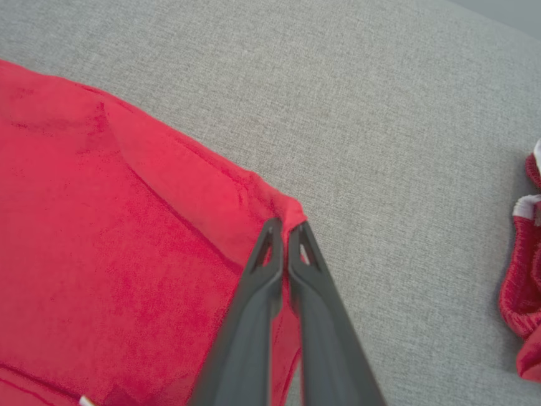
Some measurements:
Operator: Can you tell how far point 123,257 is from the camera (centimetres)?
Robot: 16.3 cm.
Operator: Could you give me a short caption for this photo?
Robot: A gripper reaches down to the edge of a red cloth lying on a grey fabric surface.
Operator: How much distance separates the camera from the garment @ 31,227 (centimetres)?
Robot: 16.1 cm.
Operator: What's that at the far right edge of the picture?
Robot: It's a crumpled red fabric item with some white parts, only partly in view.
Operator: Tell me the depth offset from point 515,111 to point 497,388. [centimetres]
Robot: -6.2 cm.
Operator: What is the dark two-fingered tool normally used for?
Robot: Grasping and picking things up
